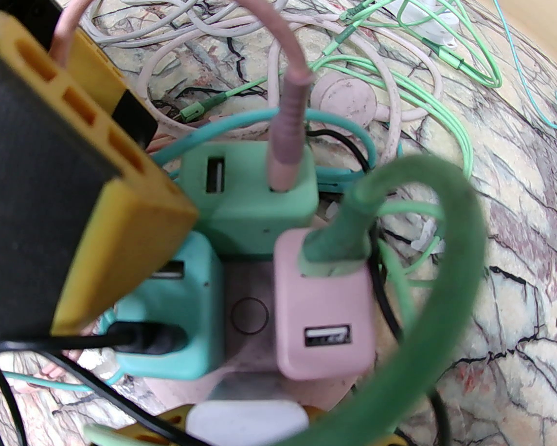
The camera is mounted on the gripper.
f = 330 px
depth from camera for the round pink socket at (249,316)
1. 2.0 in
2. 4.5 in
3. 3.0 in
2
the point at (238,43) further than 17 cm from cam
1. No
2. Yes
2
